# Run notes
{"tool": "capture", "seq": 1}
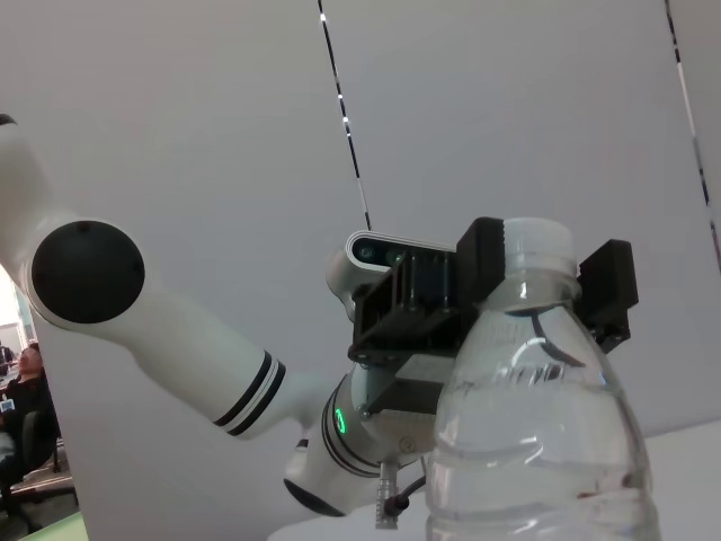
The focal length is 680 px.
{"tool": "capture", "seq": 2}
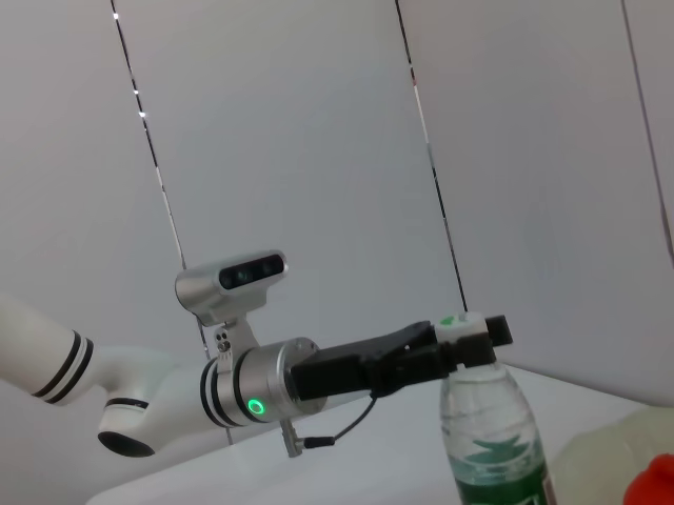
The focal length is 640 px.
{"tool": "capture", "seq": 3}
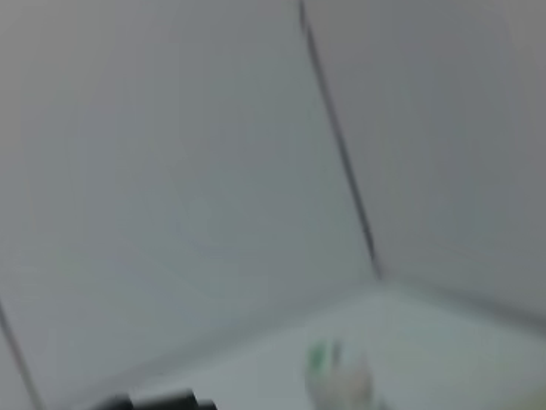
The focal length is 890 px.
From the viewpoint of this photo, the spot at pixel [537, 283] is 803mm away.
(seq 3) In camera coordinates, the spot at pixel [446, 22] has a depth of 775mm.
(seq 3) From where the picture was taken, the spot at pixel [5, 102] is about 884mm away.
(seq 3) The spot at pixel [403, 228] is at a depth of 980mm.
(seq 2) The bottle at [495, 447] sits 407mm from the camera.
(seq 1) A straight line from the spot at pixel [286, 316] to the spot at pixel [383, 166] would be 214mm long.
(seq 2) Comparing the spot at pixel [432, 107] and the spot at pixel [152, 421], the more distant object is the spot at pixel [432, 107].
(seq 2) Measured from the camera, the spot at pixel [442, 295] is 1025mm away.
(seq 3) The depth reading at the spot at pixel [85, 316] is 936mm.
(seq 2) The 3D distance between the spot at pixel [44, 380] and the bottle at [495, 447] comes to 359mm.
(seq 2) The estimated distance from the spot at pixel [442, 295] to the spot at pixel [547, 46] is 433mm.
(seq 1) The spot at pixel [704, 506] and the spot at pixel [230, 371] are 463mm apart.
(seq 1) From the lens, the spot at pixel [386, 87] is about 811mm away.
